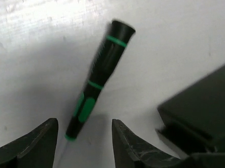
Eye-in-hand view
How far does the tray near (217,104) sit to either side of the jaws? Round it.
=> right by 0.09 metres
